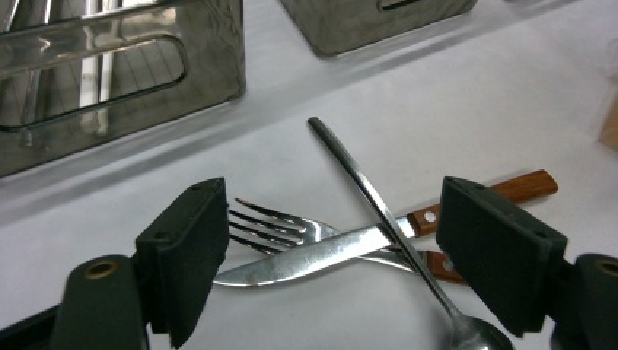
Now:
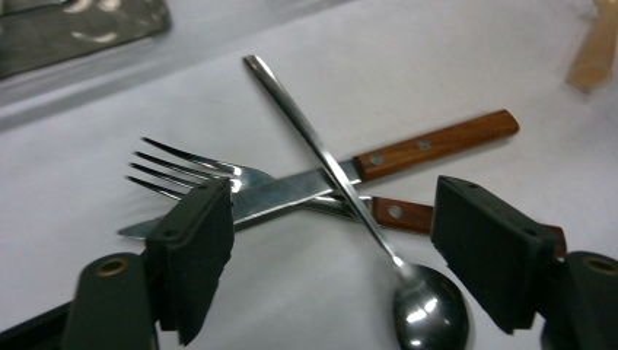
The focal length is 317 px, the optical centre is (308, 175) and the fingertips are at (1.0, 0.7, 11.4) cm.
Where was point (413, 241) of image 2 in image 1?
[465, 293]
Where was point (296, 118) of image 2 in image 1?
[355, 174]
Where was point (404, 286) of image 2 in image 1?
[460, 336]
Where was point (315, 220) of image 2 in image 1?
[377, 271]
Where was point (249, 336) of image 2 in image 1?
out of view
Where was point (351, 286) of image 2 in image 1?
[410, 332]
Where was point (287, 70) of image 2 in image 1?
[346, 130]
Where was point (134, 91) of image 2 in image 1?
[215, 149]
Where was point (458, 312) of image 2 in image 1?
out of view
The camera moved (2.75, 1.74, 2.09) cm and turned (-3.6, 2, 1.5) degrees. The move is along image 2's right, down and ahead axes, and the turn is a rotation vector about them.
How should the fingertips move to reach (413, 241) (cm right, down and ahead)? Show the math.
Same point in image 1: (465, 293)
Lens distortion: small
Corrected for the turn = (465, 293) rotated by (3.6, -2, -1.5) degrees = (451, 265)
Disparity in x = 451 - 413 = 38 px
Pixels from centre = 451 - 308 = 143 px
Depth = (focal length * move right - pixels from centre * move ahead) / disparity = (317 * 2.75 - 143 * 2.09) / 38 = (871.75 - 298.87) / 38 = 572.88 / 38 = 15.1 cm
Right of the camera = (x - centre x) * depth / focal length = (413 - 308) * 15.1 / 317 = 5.0 cm
Down from the camera = (y - centre y) * depth / focal length = (241 - 175) * 15.1 / 317 = 3.1 cm
From the fingertips = (right, down, depth) - fingertips = (5.0, 3.1, 15.1) - (1.0, 0.7, 11.4) = (4.0, 2.4, 3.7) cm
Would the fingertips close on that exact spot? no
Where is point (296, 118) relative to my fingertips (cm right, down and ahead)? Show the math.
Same point in image 1: (355, 174)
Lens distortion: small
Corrected for the turn = (355, 174) rotated by (3.6, -2, -1.5) degrees = (344, 153)
Disparity in x = 344 - 296 = 48 px
Pixels from centre = 344 - 308 = 36 px
Depth = (focal length * move right - pixels from centre * move ahead) / disparity = (317 * 2.75 - 36 * 2.09) / 48 = (871.75 - 75.24) / 48 = 796.51 / 48 = 16.6 cm
Right of the camera = (x - centre x) * depth / focal length = (296 - 308) * 16.6 / 317 = -0.6 cm
Down from the camera = (y - centre y) * depth / focal length = (118 - 175) * 16.6 / 317 = -3.0 cm
From the fingertips = (right, down, depth) - fingertips = (-0.6, -3.0, 16.6) - (1.0, 0.7, 11.4) = (-1.6, -3.7, 5.2) cm
Would the fingertips close on that exact spot? no
